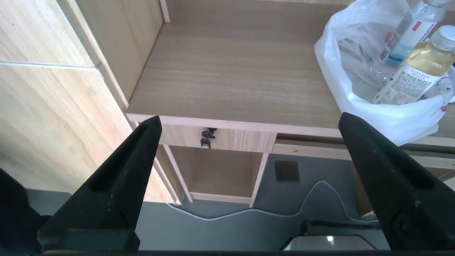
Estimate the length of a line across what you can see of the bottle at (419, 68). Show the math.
Real size ≈ 5.6 cm
Edges: (407, 58), (436, 82)
Size in pixels = √((436 - 407)² + (82 - 58)²) = 38 px
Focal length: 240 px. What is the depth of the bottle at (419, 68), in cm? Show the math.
Distance from the camera = focal length · real size / size in pixels = 240 · 5.6 / 38 = 35.4 cm
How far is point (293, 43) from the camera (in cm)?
57.6
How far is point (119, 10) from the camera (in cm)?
40.7
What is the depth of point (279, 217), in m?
0.988
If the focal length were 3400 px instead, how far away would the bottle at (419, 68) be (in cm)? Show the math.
Distance from the camera = focal length · real size / size in pixels = 3400 · 5.6 / 38 = 501.1 cm
